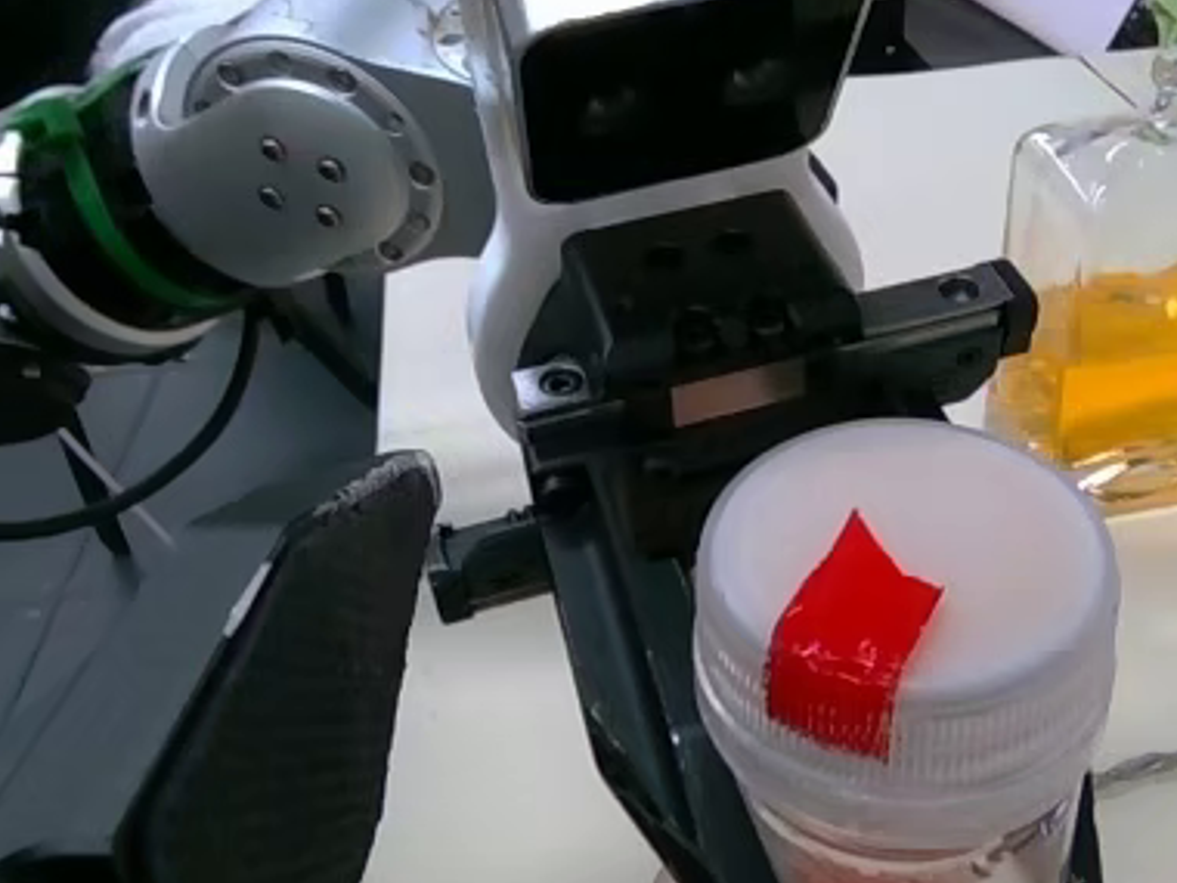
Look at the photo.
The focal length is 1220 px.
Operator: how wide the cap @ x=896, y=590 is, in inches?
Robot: 1.4 in
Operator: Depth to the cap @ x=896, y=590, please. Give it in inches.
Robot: 3.9 in
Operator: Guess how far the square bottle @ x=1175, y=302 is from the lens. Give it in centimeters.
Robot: 36.4 cm
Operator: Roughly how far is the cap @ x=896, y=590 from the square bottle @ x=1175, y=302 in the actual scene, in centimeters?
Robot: 29.4 cm
